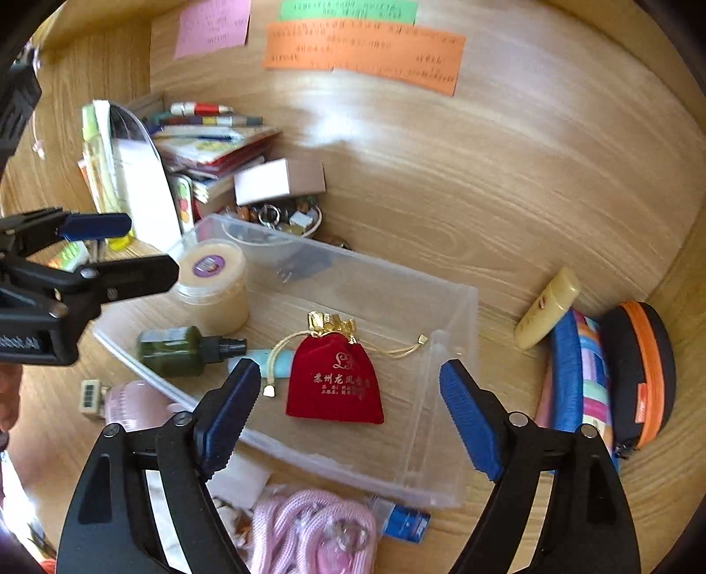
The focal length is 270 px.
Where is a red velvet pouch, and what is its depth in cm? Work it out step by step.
Position in the image: (332, 381)
Edges: (291, 372), (377, 381)
Span in the image = sqrt((377 - 291)^2 + (381 - 372)^2) = 86 px
Physical span ≈ 6.6 cm
Depth = focal length * physical span / span in the image = 270 * 6.6 / 86 = 20.7 cm
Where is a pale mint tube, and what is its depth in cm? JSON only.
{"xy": [283, 363], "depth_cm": 20.4}
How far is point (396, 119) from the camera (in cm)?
21.8
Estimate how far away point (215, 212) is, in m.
0.262
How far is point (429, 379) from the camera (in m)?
0.223
